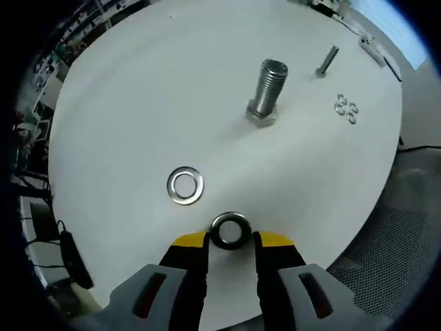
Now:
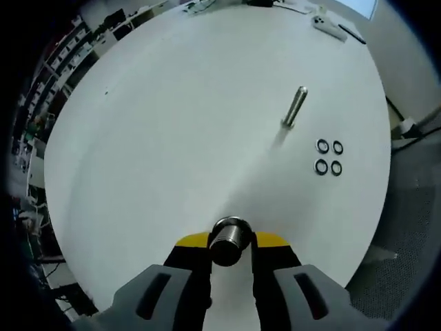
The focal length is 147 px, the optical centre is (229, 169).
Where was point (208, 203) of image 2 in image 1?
[246, 88]
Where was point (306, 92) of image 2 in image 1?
[338, 50]
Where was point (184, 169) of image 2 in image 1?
[233, 65]
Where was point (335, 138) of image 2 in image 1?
[353, 103]
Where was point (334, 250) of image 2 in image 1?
[344, 187]
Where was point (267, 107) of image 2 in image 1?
[307, 61]
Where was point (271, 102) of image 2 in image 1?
[310, 60]
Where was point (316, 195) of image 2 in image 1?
[334, 125]
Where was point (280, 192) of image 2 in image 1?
[306, 106]
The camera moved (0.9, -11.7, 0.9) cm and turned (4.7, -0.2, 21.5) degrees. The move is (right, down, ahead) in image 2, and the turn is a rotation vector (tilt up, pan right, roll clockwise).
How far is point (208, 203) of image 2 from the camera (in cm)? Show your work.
In image 1: (246, 88)
Lens distortion: too large to triangulate
Estimated depth ≈ 14.9 cm
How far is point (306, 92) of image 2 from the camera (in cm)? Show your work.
In image 1: (338, 50)
Lens distortion: too large to triangulate
Estimated depth ≈ 10.3 cm
